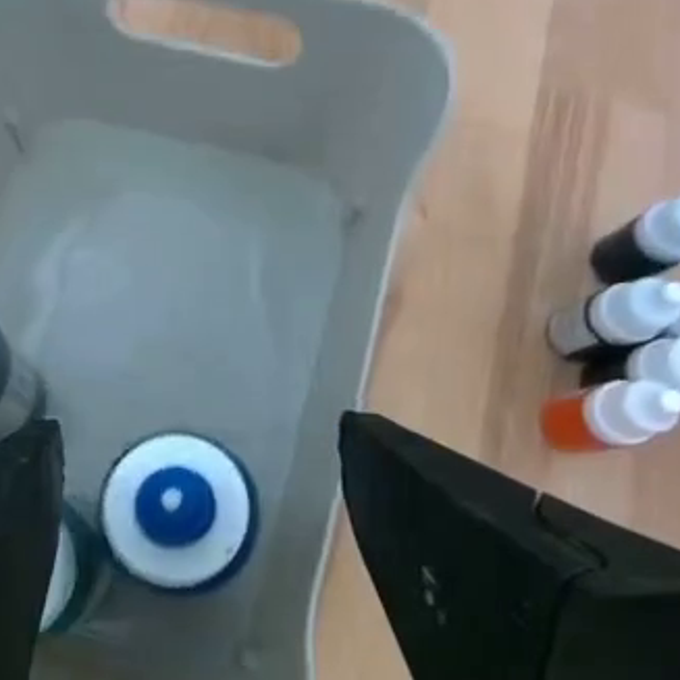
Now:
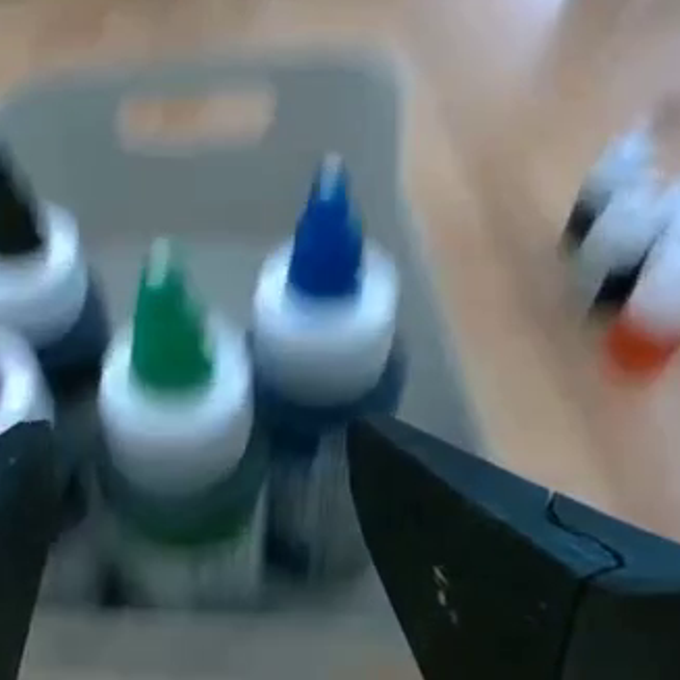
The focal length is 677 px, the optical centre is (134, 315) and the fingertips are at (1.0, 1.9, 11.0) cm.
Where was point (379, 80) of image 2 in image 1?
[433, 46]
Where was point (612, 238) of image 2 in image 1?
[625, 310]
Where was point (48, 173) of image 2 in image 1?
[23, 39]
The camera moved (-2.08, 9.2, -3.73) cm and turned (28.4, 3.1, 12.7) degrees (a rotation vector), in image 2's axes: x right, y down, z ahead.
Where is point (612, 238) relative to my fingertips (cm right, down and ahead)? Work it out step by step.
Match in image 1: (625, 310)
Lens distortion: small
With the camera's turn undone = (625, 310) rotated by (-28.4, -3.1, -12.7) degrees = (634, 546)
Disparity in y = 546 - 238 = 308 px
Pixels from centre = 546 - 315 = 231 px
Depth = (focal length * move down - pixels from centre * move ahead) / disparity = (677 * 9.2 - 231 * (-3.73)) / 308 = (6228.4 - (-861.63)) / 308 = 7090.03 / 308 = 23.0 cm
Right of the camera: about 16.5 cm
Down from the camera: about -2.7 cm
From the fingertips = (right, down, depth) - fingertips = (16.5, -2.7, 23.0) - (1.0, 1.9, 11.0) = (15.5, -4.6, 12.0) cm
Between the fingers? no
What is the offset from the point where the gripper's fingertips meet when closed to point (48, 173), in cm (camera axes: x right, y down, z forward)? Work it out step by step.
Match in image 1: (23, 39)
Lens distortion: small
With the camera's turn undone = (23, 39) rotated by (-28.4, -3.1, -12.7) degrees = (-26, 418)
Disparity in y = 418 - 173 = 245 px
Pixels from centre = 418 - 315 = 103 px
Depth = (focal length * move down - pixels from centre * move ahead) / disparity = (677 * 9.2 - 103 * (-3.73)) / 245 = (6228.4 - (-384.19)) / 245 = 6612.59 / 245 = 27.0 cm
Right of the camera = (x - centre x) * depth / focal length = (48 - 134) * 27.0 / 677 = -3.4 cm
Down from the camera = (y - centre y) * depth / focal length = (173 - 315) * 27.0 / 677 = -5.7 cm
From the fingertips = (right, down, depth) - fingertips = (-3.4, -5.7, 27.0) - (1.0, 1.9, 11.0) = (-4.4, -7.6, 16.0) cm
Between the fingers? no
